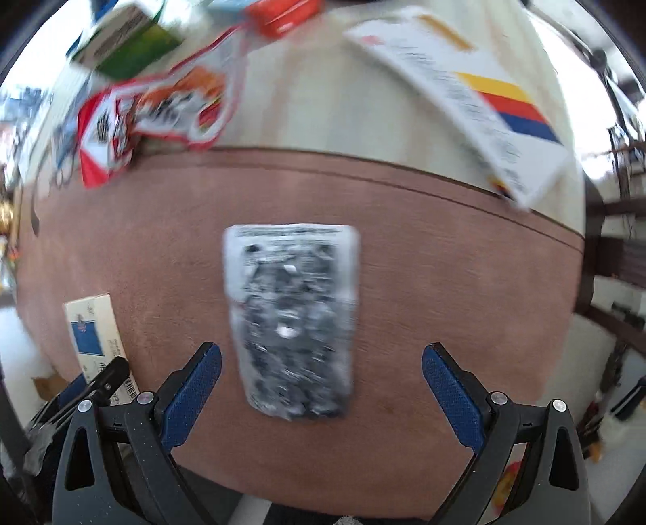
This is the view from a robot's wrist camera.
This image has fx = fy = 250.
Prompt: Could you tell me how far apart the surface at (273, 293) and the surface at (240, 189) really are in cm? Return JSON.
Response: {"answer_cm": 5.8}

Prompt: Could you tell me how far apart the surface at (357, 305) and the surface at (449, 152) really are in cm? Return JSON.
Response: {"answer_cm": 9.4}

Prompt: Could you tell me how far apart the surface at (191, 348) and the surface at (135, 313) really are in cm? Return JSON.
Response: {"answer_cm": 5.4}

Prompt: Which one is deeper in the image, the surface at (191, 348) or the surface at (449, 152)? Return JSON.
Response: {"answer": "surface at (191, 348)"}

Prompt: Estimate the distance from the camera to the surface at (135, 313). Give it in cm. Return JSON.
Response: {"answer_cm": 14.2}

